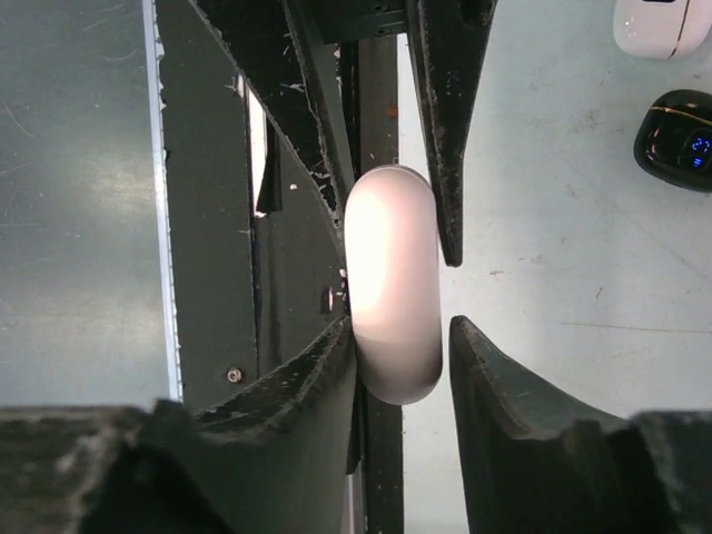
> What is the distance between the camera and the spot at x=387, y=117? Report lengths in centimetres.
28.3 cm.
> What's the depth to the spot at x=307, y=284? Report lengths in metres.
Roughly 0.304 m.
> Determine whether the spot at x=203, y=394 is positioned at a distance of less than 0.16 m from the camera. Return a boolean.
false
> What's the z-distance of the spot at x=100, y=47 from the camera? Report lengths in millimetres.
326 mm or so.
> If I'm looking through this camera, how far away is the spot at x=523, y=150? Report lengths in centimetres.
26.0 cm from the camera.
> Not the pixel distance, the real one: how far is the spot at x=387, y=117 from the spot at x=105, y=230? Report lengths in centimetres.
Best guess: 20.8 cm.
